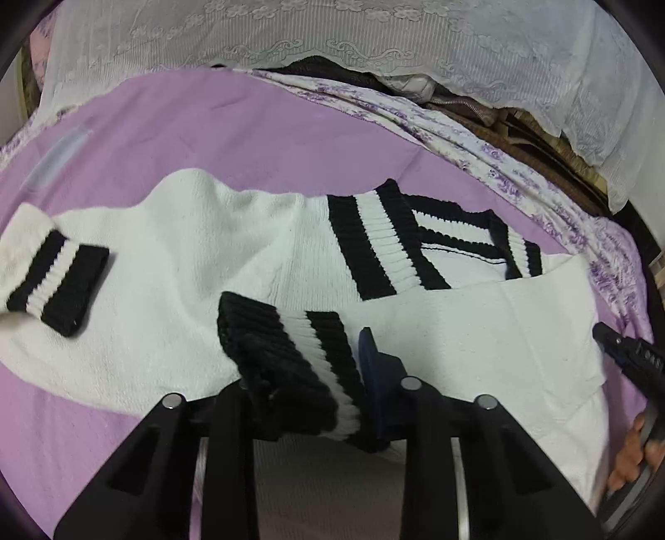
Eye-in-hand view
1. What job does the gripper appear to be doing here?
Folding a sweater
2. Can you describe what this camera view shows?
A white knit garment with black striped trim is spread on a light purple cloth, and black gripper jaws are holding one of its cuffs. A second black tool with a hand beside it is at the right edge. Behind them are a white cloth with a purple floral pattern, some dark fabrics and a sheer, pale patterned cloth.
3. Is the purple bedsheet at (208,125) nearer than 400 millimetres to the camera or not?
Yes
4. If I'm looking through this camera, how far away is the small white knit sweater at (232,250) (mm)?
135 millimetres
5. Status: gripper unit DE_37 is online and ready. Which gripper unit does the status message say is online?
The gripper unit that is online is DE_37.
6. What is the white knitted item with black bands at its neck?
A sweater
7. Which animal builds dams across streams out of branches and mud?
A beaver
